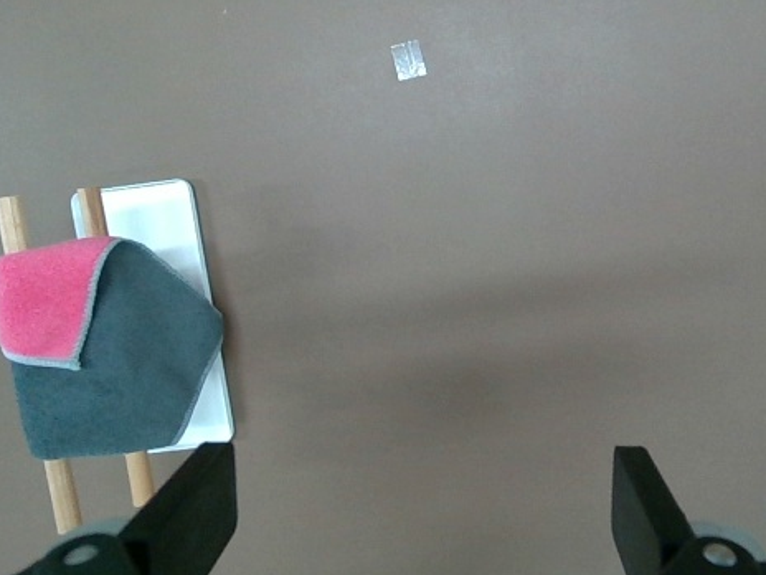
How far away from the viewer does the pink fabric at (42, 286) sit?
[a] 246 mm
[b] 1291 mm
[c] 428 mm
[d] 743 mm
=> c
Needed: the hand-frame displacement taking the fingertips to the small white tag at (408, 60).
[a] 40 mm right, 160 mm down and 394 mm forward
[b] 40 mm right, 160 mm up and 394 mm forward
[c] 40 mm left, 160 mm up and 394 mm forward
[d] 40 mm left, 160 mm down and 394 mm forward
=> c
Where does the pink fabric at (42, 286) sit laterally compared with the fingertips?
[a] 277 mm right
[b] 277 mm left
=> b
